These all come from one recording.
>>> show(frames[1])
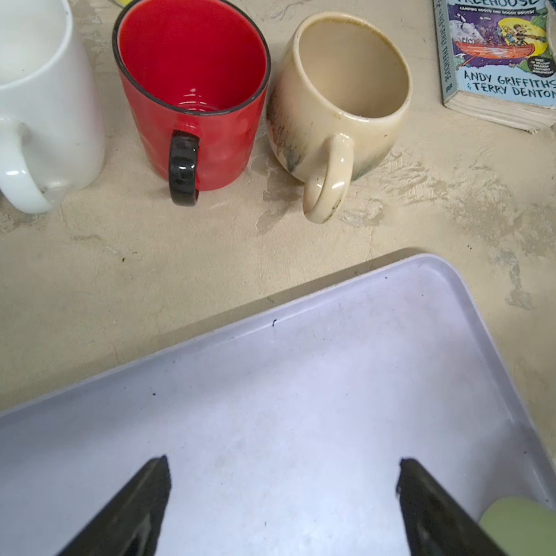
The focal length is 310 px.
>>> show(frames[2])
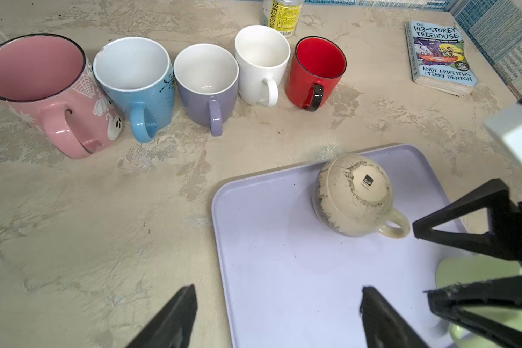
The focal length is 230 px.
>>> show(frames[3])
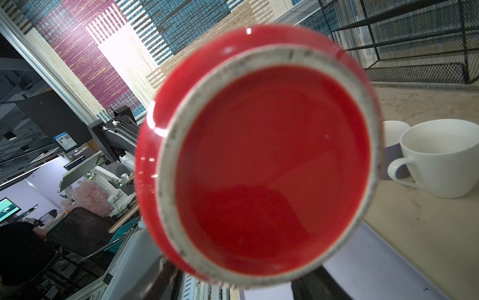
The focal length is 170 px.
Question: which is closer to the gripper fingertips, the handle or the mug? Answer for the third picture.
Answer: The handle

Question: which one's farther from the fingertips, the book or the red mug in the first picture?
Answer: The book

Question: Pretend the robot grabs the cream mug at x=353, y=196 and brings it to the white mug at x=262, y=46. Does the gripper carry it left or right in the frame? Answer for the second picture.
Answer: Left

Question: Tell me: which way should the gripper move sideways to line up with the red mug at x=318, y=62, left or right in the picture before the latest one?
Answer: Right

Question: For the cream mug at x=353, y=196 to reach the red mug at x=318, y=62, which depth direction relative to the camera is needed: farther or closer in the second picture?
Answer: Farther

